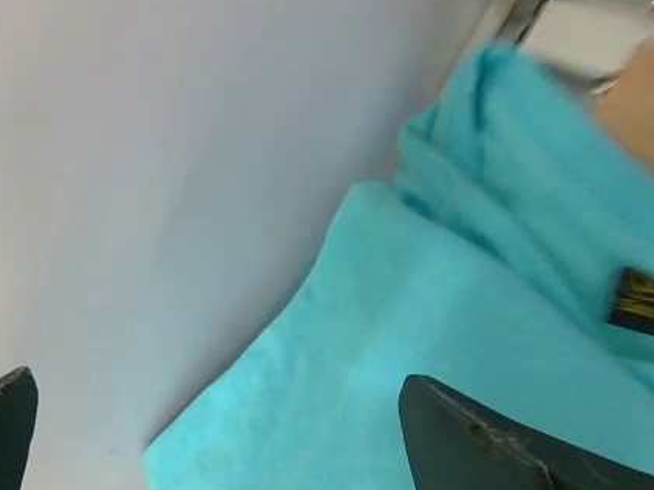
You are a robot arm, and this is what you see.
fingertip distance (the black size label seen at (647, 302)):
11.9 centimeters
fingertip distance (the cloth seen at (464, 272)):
9.4 centimeters
